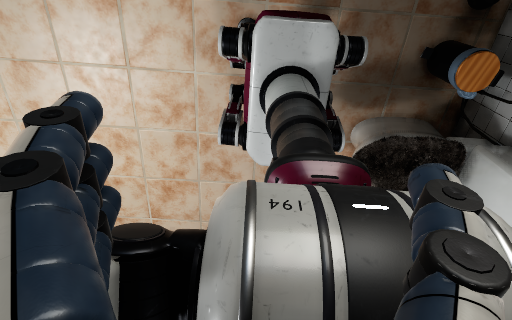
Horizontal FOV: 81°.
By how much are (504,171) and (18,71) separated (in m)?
2.20

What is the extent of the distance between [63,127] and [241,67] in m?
1.17

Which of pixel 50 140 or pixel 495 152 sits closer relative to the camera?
pixel 50 140

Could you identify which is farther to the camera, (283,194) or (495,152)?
(495,152)

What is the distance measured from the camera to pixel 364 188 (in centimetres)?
33.4

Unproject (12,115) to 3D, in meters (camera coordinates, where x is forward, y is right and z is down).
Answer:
(1.631, -1.326, -0.242)

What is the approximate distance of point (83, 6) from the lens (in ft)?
4.44

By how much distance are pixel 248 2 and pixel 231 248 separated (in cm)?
133.8

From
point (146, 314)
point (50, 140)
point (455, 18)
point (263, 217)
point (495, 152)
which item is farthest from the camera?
point (455, 18)

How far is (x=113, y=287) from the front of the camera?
27.3 centimetres

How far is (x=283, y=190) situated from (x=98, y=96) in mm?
1560

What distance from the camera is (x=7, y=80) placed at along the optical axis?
153.2 centimetres

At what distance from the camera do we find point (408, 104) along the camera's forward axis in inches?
62.09

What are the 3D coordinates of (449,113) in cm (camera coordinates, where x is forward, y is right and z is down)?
(160.1, 103.4, -24.8)

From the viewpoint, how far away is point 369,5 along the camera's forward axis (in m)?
1.34

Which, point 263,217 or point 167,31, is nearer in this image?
point 263,217

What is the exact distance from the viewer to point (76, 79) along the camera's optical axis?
1526mm

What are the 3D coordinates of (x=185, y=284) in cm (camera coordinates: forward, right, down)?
(31.4, -7.4, 13.1)

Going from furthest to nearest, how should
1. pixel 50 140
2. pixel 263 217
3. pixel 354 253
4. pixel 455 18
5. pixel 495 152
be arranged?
pixel 455 18, pixel 495 152, pixel 263 217, pixel 354 253, pixel 50 140

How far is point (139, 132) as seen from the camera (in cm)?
167.7

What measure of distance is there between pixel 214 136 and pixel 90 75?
693 millimetres

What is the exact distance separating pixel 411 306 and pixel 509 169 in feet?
4.42

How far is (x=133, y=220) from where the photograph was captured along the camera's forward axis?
2012 millimetres
